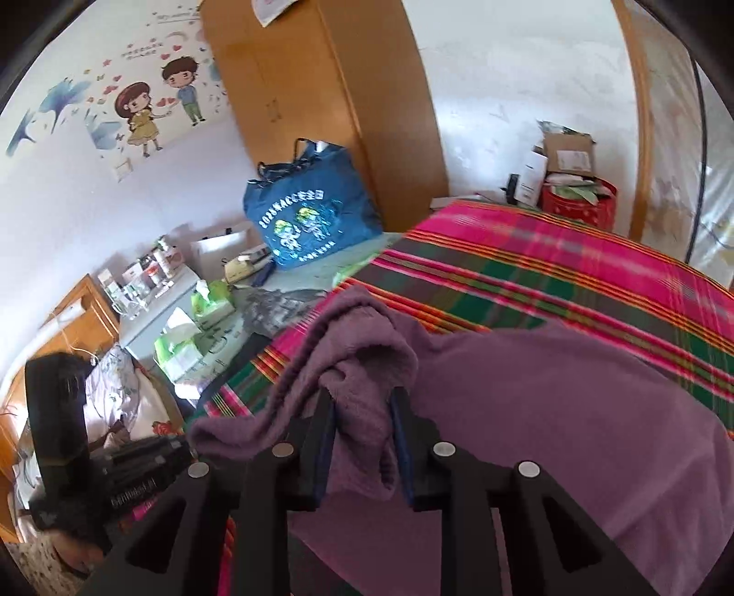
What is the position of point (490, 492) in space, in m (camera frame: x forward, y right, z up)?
(0.064, 0.036, -0.048)

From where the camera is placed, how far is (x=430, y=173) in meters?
1.16

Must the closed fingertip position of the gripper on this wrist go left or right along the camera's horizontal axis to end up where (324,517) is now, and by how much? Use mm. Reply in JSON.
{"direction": "left", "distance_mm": 29}

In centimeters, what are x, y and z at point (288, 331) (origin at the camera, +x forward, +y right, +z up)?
(31.8, -8.8, -1.1)

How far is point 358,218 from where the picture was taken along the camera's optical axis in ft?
2.13

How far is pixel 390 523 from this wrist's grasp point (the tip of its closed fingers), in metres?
0.10

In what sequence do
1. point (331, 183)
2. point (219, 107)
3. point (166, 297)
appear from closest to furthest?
1. point (331, 183)
2. point (166, 297)
3. point (219, 107)

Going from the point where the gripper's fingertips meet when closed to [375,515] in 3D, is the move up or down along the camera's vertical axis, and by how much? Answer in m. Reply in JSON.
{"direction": "down", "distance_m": 0.092}

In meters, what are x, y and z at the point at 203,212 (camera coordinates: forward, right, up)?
(1.219, -0.842, 0.571)

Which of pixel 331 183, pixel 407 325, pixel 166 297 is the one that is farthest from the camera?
pixel 166 297

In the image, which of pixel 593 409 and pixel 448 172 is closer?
pixel 593 409

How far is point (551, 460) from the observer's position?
127mm

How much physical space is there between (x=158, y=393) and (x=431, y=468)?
3.412 feet

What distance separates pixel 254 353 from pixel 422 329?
11.87 inches

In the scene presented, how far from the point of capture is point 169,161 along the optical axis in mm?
967

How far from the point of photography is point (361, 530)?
14.7cm

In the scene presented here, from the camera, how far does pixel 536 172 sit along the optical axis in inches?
31.77

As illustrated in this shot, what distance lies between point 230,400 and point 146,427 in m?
0.74

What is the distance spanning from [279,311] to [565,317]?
51.0cm

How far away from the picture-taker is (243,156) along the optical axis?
124.5 centimetres

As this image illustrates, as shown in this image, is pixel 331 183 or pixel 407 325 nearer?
pixel 407 325

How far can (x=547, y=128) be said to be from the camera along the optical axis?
2.405 ft

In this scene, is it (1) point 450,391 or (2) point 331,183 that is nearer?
(1) point 450,391

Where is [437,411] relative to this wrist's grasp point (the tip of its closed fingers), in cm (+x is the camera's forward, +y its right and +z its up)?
(5.5, 5.0, -2.6)

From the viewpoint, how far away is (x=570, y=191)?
0.69 metres

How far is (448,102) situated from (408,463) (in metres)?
1.41

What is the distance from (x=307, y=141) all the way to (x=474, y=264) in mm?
579
